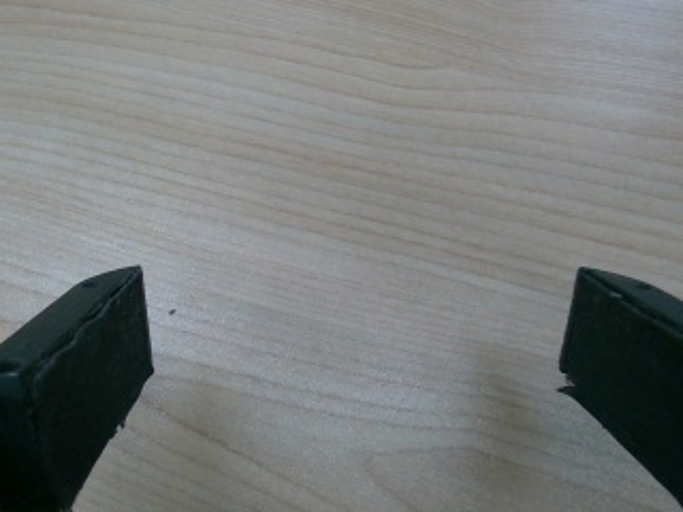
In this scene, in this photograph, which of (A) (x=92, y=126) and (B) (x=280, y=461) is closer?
(B) (x=280, y=461)

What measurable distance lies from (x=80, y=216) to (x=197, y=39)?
0.080m

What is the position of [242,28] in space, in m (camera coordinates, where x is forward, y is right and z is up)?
(0.170, -0.037, 0.085)

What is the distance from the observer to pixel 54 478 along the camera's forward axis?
59mm

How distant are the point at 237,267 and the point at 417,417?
0.060 meters

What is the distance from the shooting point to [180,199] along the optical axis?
0.136 m

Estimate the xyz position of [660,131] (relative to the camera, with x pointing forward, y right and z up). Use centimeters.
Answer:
(15.2, 10.1, 4.0)

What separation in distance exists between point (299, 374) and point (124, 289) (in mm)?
51

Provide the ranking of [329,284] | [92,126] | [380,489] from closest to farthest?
1. [380,489]
2. [329,284]
3. [92,126]

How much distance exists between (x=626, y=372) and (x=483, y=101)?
0.105 m

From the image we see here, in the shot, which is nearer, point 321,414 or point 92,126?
point 321,414

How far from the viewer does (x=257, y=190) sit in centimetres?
13.8

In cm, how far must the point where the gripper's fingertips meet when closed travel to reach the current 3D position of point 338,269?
1.5

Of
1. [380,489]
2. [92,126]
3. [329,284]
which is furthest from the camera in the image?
[92,126]

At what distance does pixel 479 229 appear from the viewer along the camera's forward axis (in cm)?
13.4

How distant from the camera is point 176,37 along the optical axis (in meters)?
0.167

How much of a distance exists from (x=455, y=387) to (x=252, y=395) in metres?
0.049

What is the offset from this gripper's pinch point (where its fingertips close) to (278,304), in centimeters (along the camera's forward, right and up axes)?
(0.9, -1.9, -0.6)

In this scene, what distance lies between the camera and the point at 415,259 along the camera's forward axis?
0.423 ft

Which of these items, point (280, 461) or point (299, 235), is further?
point (299, 235)

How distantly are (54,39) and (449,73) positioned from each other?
0.477 feet

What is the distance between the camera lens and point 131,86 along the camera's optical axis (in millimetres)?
156

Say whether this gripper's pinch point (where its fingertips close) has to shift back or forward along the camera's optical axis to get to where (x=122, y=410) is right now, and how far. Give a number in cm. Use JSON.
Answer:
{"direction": "back", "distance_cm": 3.5}

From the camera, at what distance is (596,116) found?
154 mm

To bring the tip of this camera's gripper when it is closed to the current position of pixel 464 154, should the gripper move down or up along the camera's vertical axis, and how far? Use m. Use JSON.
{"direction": "up", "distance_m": 0.038}

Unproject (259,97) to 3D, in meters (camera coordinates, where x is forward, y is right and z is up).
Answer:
(0.155, -0.028, 0.054)

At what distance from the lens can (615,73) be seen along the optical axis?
0.163 m
